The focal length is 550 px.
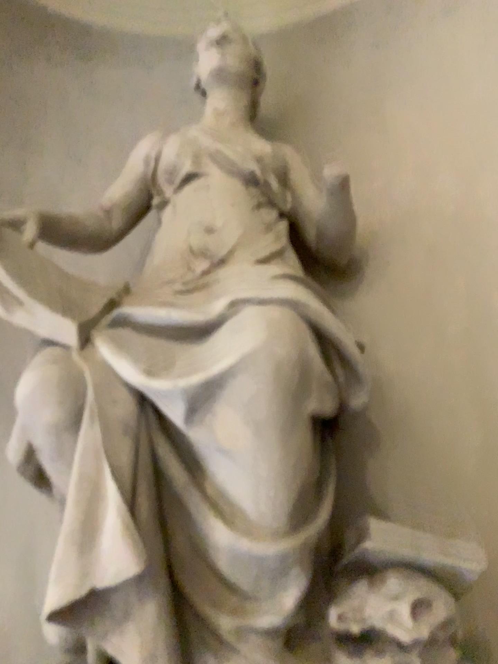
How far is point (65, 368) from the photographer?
153 centimetres

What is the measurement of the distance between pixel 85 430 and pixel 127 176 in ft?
4.70

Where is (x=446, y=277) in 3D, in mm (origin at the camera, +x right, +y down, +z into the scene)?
(883, -237, 2463)

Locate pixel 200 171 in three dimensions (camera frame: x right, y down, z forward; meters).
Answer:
(-0.22, -0.68, 2.34)

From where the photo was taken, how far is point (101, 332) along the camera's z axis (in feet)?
5.37

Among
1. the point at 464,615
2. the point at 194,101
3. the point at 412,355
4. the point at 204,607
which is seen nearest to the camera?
the point at 204,607

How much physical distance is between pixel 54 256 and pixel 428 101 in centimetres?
207

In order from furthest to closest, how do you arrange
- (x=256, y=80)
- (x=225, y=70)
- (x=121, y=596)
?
1. (x=256, y=80)
2. (x=225, y=70)
3. (x=121, y=596)

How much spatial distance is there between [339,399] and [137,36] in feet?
9.95

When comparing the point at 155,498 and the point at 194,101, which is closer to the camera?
the point at 155,498

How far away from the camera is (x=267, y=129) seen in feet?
10.7

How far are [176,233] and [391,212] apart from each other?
3.72ft

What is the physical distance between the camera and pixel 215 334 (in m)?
1.51

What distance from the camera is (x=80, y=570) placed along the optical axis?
133 centimetres

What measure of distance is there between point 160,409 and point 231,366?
24cm

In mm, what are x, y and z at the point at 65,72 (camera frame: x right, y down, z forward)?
(-1124, -1564, 3320)

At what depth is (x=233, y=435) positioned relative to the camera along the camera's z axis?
4.51 feet

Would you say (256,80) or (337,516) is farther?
(256,80)

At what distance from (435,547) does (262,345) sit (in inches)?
31.9

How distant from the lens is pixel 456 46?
279 centimetres

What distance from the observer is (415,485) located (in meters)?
2.27

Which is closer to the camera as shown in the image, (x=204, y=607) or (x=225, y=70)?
(x=204, y=607)

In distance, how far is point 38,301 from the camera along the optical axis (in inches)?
64.3
